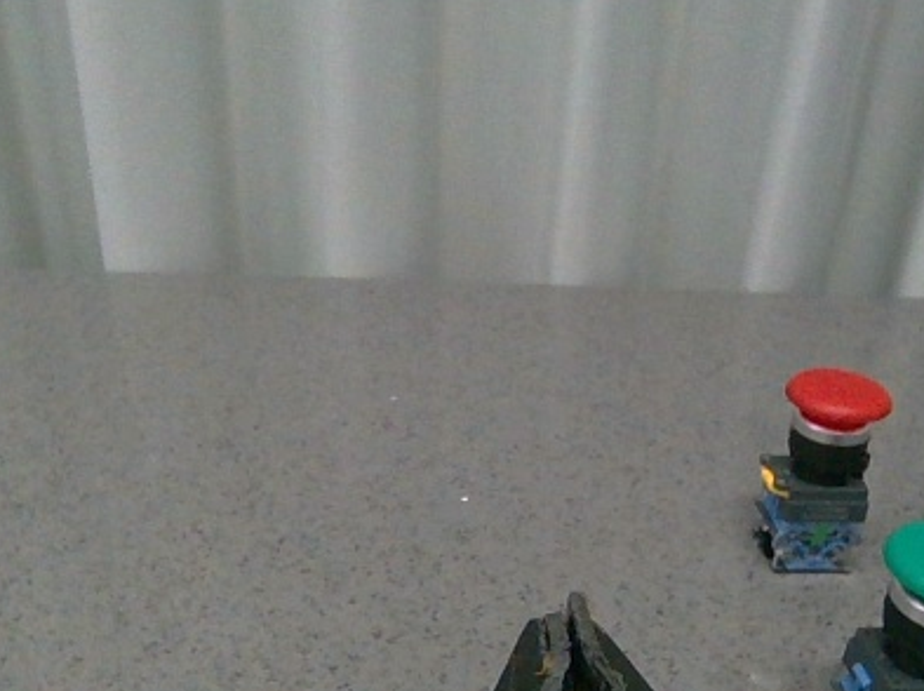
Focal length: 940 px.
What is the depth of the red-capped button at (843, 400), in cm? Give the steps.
Real span ≈ 3.6 cm
Edge pixels: (791, 400), (889, 400)
Span in pixels = 889 - 791 = 98 px
Distance = focal length · real span / span in pixels = 940 · 3.6 / 98 = 34.5 cm
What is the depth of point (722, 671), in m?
0.324
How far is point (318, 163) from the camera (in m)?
0.639
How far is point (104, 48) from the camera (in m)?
0.601
